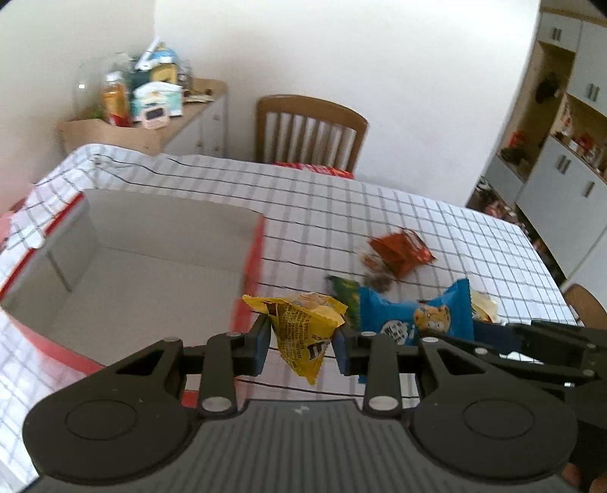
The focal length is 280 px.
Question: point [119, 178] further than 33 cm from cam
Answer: Yep

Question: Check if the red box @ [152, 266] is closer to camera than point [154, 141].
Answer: Yep

